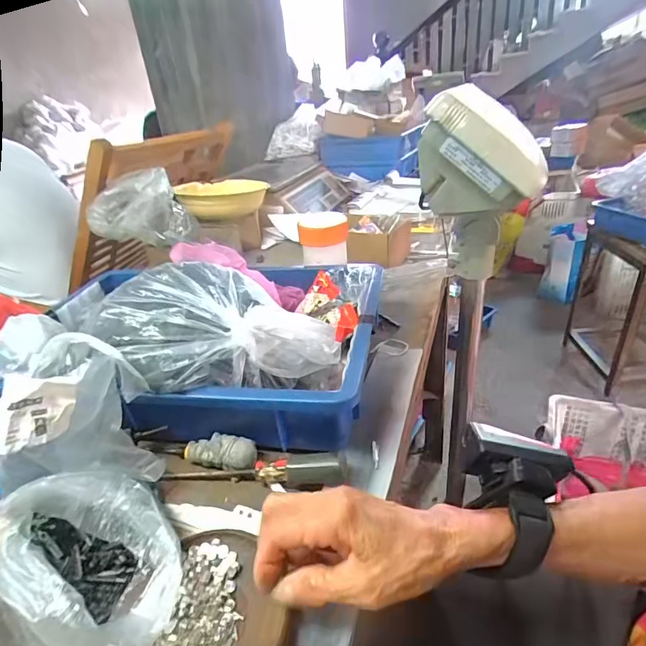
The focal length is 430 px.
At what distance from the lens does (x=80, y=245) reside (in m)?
0.93

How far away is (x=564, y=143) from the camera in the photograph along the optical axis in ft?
7.56

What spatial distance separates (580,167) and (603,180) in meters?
1.37

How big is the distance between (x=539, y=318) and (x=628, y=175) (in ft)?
2.64

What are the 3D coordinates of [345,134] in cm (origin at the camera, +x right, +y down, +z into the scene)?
(7.5, -61.7, 141.4)

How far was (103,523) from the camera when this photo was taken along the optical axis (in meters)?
0.30

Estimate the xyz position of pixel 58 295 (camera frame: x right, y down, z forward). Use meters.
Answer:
(-0.785, -0.080, 1.281)

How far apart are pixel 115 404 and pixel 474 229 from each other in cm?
51.2

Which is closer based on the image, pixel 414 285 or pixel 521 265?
pixel 414 285

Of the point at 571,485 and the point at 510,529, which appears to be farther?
the point at 571,485

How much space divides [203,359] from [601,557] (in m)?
0.32

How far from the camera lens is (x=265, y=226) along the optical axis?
3.037 ft

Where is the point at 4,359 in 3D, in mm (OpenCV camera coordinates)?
(-332, 38, 450)

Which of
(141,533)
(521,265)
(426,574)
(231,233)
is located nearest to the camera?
(426,574)

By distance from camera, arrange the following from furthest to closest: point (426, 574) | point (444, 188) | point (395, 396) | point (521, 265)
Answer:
1. point (521, 265)
2. point (444, 188)
3. point (395, 396)
4. point (426, 574)

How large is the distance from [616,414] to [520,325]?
40.45 inches

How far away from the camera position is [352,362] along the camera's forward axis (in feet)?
1.27

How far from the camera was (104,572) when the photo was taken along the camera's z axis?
0.30m

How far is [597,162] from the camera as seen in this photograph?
2.41 meters

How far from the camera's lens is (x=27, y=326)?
1.536 feet

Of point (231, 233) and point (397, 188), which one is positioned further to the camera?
point (397, 188)

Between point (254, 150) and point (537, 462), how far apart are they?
1306mm

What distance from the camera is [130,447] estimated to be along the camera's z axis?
0.37 m
